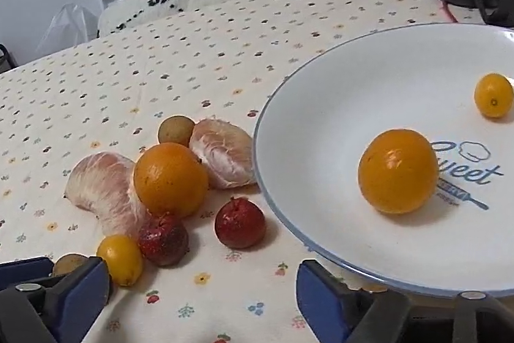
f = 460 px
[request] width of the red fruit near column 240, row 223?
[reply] Somewhere near 2.5 centimetres.
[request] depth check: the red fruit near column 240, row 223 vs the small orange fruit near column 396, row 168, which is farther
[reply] I'd go with the red fruit.
